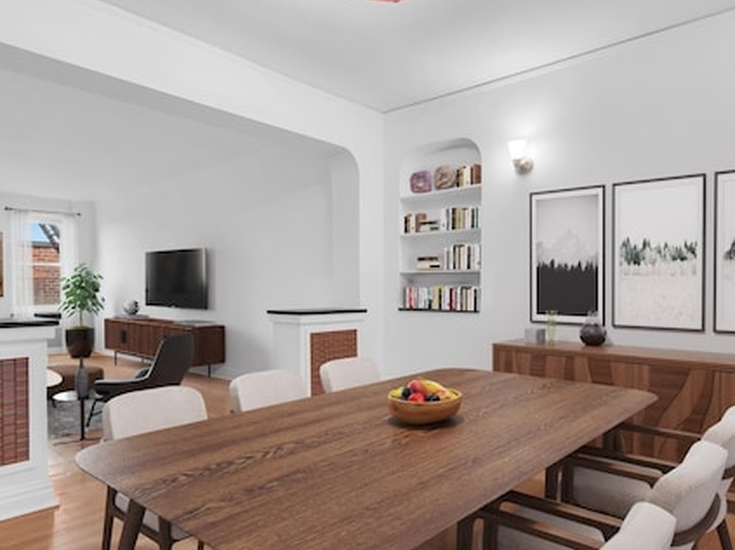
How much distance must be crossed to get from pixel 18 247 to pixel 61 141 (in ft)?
11.9

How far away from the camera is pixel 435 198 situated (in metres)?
4.67

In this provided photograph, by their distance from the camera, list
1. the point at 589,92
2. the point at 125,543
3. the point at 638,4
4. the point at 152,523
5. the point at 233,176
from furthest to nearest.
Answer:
the point at 233,176, the point at 589,92, the point at 638,4, the point at 152,523, the point at 125,543

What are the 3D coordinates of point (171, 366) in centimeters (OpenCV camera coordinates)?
(-146, 68, 383)

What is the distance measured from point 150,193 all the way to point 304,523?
7.55 metres

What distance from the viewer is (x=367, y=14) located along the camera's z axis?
3104 millimetres

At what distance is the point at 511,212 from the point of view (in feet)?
13.5

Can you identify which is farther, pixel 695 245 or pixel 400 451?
pixel 695 245

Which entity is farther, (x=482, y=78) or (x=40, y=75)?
(x=482, y=78)

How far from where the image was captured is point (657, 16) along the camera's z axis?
10.7 feet

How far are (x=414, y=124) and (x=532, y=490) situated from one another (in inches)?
119

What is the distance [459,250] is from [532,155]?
35.7 inches

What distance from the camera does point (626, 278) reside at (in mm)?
3585

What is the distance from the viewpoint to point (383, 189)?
485 cm

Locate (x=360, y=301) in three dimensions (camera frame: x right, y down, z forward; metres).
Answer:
(-0.07, 0.23, 4.62)

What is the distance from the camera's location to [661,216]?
11.3 ft

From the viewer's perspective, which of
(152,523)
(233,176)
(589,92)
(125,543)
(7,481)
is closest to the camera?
(125,543)

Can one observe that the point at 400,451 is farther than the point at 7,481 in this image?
No

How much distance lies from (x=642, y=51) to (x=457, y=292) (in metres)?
2.03

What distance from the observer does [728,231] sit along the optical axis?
3.22 meters

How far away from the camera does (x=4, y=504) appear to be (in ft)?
8.15

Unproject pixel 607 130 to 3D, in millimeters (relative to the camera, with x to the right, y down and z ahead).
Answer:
(1570, -948, 3669)

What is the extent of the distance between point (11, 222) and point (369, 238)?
638cm
